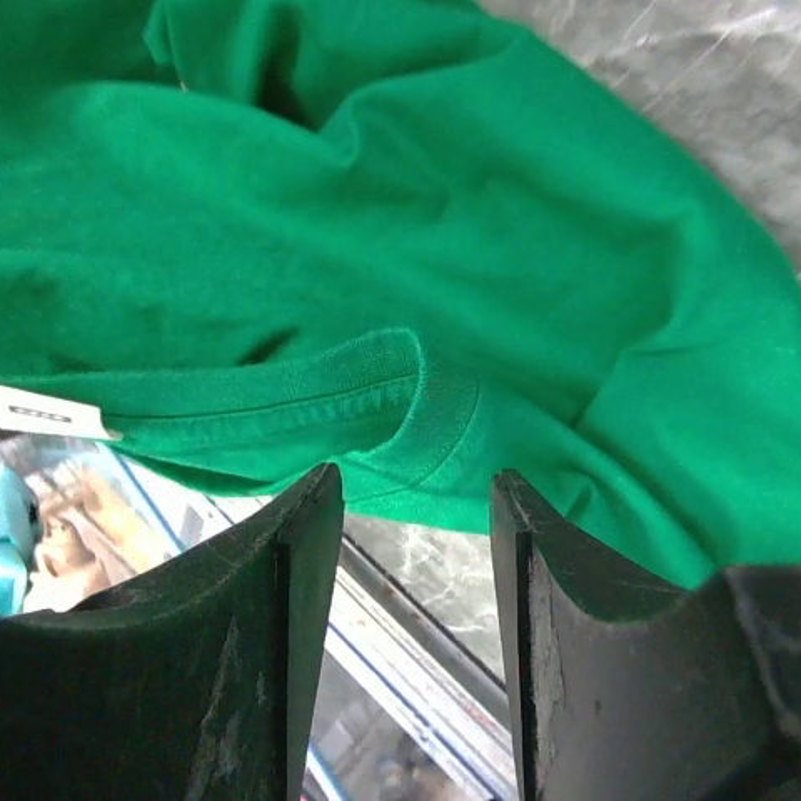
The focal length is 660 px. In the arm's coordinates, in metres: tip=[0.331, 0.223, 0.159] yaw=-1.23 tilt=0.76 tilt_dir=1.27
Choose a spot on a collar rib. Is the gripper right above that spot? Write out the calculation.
Collar rib: pixel (429, 409)
Where the gripper would land: (604, 349)
Error right in the image ≈ -0.019 m
Error up in the image ≈ -0.001 m
Image right, in the arm's axes = (cos(yaw), sin(yaw)) = (cos(-1.23), sin(-1.23)) = (0.334, -0.942)
Image up, in the arm's axes = (-sin(yaw), cos(yaw)) = (0.942, 0.334)
Move = error right × image right + error up × image up = -0.019 × (0.334, -0.942) + (-0.001) × (0.942, 0.334) = (-0.007, 0.018) m
New position = tip + move = (0.331, 0.223) + (-0.007, 0.018) = (0.324, 0.241) m
Distance to move = √((-0.007)² + 0.018²) = 0.019 m
Lined up (within 0.02 m)? 0.019 < 0.02, so yes
